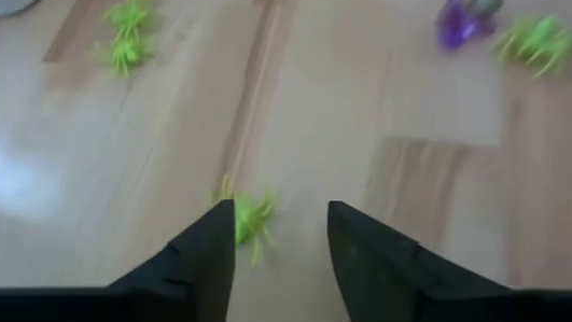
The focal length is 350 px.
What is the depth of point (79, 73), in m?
0.178
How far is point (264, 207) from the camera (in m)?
0.131
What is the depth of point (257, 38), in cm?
16.6
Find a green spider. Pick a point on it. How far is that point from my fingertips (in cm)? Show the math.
Where the fingertips would meet: pixel (283, 216), depth ≈ 11.0 cm
Green spider: pixel (535, 42), depth ≈ 13.7 cm
Ahead = object depth - fingertip depth = 13.7 - 11.0 = 2.7 cm
Right of the fingertips ≈ 10.3 cm
Down from the fingertips ≈ -6.4 cm
Straight-line distance = sqrt(ahead^2 + right^2 + down^2) = sqrt(2.7^2 + 10.3^2 + (-6.4)^2) = 12.4 cm
